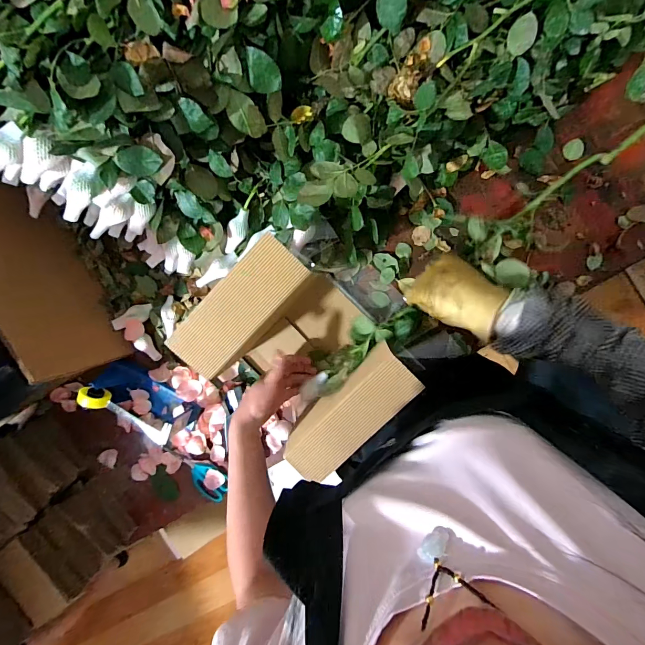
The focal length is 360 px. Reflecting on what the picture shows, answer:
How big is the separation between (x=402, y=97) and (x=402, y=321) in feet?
0.988

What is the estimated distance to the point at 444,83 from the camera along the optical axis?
481mm

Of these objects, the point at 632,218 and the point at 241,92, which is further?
the point at 632,218

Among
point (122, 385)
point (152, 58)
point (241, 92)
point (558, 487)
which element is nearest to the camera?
point (558, 487)

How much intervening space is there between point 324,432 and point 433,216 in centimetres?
40.0

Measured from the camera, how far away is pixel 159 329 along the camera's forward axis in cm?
71.3

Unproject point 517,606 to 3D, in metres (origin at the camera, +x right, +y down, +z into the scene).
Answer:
(0.098, 0.143, 0.183)

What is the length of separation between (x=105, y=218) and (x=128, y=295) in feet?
0.750

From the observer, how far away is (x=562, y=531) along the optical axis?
0.198 meters

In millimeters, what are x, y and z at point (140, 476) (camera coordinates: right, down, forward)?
(-379, 321, 756)

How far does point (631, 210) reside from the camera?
58.6 centimetres

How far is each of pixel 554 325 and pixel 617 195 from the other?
34.7 centimetres

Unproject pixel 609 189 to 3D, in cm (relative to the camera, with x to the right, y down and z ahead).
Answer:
(46.6, -21.6, 58.9)

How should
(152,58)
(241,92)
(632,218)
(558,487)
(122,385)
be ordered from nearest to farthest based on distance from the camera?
(558,487) < (152,58) < (241,92) < (632,218) < (122,385)

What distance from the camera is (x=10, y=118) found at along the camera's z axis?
0.406 meters

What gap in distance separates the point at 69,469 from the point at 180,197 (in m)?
0.603

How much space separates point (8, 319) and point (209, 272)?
0.312 meters

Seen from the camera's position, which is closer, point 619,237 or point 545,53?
point 545,53

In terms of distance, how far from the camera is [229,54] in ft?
1.414

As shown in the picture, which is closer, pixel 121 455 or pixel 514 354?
pixel 514 354

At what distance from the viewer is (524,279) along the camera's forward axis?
0.468 m

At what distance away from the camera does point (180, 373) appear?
712 millimetres

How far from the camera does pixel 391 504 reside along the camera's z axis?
282mm
